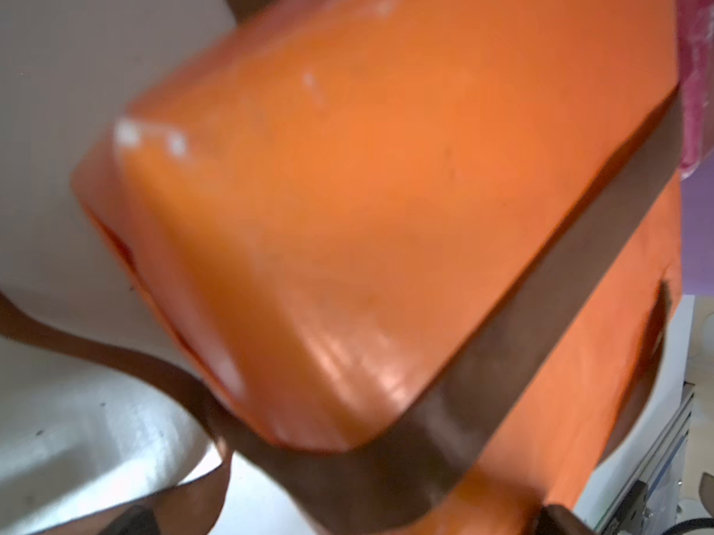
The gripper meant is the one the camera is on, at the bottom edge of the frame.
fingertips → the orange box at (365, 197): 79 mm
